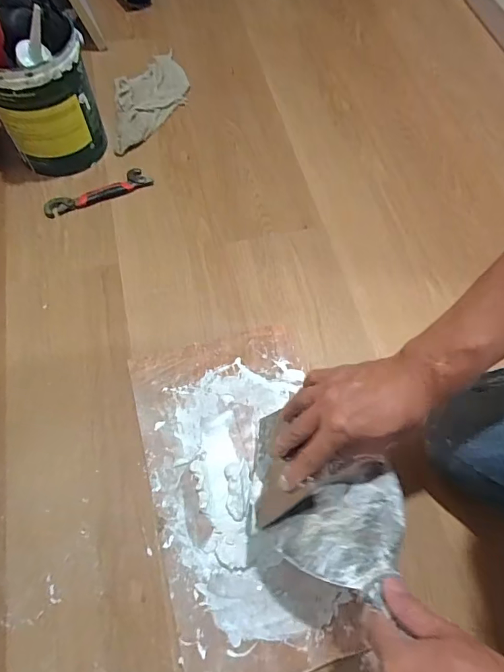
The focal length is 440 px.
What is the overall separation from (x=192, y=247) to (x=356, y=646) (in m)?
0.589

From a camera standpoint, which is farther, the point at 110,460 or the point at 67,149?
the point at 67,149

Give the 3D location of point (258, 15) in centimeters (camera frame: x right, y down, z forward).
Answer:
(1.4, -69.7, 95.4)

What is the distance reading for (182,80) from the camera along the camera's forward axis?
2.941ft

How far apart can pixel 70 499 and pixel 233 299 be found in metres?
0.358

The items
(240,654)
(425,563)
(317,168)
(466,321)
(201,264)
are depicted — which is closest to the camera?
(466,321)

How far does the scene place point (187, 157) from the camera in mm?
810

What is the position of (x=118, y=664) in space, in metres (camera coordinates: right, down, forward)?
(-0.148, 0.366, 0.489)

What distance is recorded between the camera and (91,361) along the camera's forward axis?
0.647 meters

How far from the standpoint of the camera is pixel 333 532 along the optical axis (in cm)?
41.9

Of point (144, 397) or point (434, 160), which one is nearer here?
point (144, 397)

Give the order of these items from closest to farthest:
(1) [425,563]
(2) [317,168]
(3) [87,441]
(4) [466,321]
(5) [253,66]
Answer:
(4) [466,321] → (1) [425,563] → (3) [87,441] → (2) [317,168] → (5) [253,66]

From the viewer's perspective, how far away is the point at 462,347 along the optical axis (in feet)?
1.190

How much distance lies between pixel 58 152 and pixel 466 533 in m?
0.852

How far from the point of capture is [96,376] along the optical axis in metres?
0.640

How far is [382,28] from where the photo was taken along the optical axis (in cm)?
97.7

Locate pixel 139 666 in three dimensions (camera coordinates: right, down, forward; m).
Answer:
(-0.125, 0.367, 0.487)

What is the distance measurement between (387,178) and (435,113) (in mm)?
236

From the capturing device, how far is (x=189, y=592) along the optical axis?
1.655 feet

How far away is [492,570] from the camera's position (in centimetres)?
54.2

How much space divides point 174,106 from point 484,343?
77.0 centimetres

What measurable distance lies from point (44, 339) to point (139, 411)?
194mm

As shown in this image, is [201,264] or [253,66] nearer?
[201,264]
